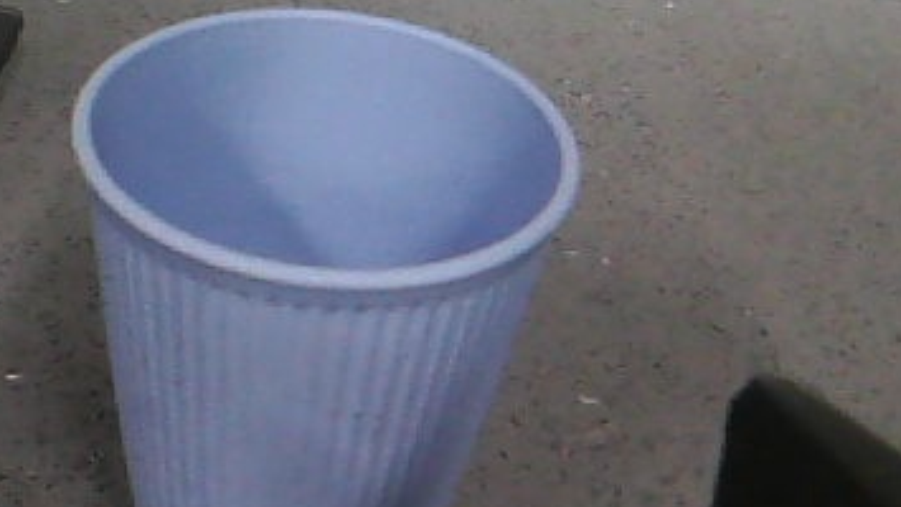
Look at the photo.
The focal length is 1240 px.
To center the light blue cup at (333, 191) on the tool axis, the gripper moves 0.2in right and 1.2in down.
